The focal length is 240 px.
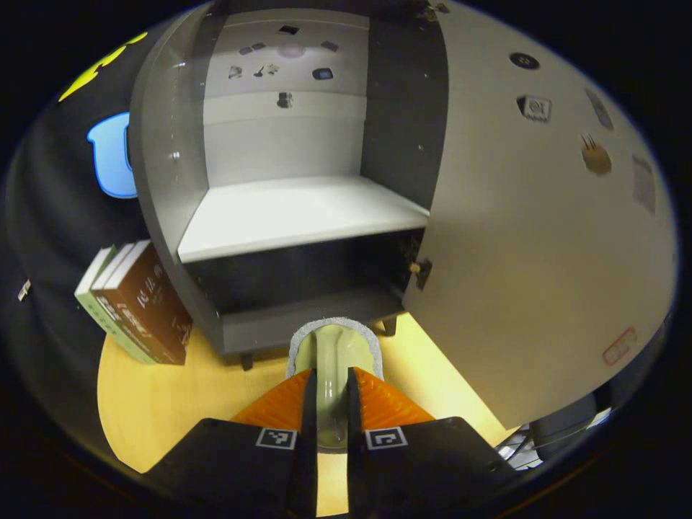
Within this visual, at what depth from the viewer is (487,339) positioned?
23.9cm

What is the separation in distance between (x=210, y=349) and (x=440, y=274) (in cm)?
47.5

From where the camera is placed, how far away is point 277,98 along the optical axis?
13.42 inches

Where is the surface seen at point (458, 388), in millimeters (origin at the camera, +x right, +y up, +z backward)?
(238, -298, -365)

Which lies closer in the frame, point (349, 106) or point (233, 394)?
point (233, 394)

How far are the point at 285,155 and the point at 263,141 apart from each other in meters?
0.060

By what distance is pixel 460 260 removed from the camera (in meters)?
0.271

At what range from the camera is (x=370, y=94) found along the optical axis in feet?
1.253

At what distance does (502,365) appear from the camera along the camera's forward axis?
0.213 meters

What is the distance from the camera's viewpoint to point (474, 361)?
0.257 meters

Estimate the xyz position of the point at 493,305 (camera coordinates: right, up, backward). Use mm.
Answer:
(178, -62, -231)

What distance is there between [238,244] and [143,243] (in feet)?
0.871

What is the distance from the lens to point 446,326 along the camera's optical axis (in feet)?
1.009

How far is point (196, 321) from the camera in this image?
240 mm

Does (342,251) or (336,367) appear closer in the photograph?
(336,367)

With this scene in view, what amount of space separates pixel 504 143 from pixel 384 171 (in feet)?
0.903

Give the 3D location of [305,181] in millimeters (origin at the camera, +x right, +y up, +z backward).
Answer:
(-82, 184, -445)

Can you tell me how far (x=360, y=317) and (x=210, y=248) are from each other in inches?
10.49

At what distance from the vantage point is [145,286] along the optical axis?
0.929 feet

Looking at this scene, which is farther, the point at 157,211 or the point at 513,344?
the point at 513,344

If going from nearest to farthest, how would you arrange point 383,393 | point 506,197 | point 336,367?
point 383,393, point 336,367, point 506,197

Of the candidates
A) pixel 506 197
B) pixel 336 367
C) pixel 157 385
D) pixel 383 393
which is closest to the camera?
pixel 383 393

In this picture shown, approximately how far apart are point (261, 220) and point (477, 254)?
270 millimetres
